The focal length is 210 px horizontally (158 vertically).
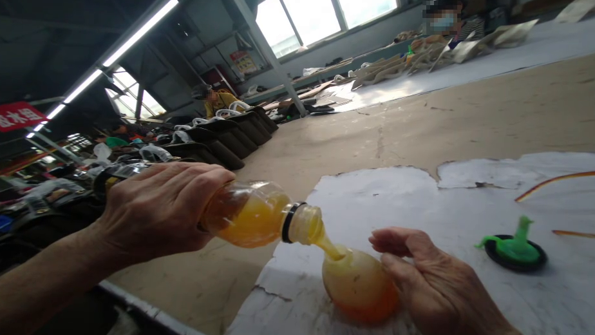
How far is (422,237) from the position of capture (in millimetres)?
172

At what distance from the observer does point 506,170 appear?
0.969 feet

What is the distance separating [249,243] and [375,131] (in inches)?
21.36

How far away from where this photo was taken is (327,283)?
0.189 meters

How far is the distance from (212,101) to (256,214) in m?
2.474

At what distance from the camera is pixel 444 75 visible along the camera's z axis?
2.887 feet

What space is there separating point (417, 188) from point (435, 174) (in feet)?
0.160

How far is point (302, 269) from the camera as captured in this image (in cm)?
26.9

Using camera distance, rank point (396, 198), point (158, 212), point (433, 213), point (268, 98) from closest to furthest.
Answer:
1. point (158, 212)
2. point (433, 213)
3. point (396, 198)
4. point (268, 98)

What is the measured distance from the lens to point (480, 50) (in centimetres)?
88.7

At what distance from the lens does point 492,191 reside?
0.895 feet

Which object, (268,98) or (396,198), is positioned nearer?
(396,198)

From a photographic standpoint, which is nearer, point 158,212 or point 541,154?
point 158,212

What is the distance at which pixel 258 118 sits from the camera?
86.6 centimetres

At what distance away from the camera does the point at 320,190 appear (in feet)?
1.386

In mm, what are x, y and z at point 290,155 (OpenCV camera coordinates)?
(-24, -54, 666)

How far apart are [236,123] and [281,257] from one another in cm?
65.1

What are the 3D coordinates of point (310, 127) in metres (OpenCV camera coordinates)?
(0.051, -0.219, 0.833)

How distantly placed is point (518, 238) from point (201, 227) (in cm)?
26.3

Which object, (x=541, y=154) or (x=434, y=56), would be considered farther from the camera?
(x=434, y=56)

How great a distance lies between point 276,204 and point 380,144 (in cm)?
43.9

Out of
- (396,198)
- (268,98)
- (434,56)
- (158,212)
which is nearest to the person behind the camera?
(158,212)

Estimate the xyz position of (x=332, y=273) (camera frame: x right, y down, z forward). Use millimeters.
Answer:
(30, 121, 181)
